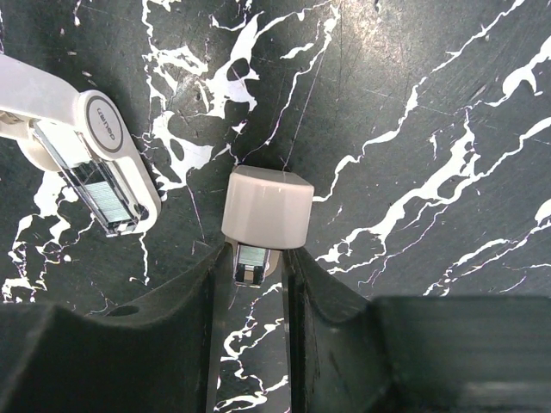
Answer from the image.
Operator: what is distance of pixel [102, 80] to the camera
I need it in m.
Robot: 0.129 m
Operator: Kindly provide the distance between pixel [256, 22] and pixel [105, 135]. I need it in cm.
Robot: 6.8 cm
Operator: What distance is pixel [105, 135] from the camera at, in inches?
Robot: 4.8 in
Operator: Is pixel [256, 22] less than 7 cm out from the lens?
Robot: no
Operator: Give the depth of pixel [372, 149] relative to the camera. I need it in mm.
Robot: 144 mm
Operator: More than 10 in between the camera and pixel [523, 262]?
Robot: no
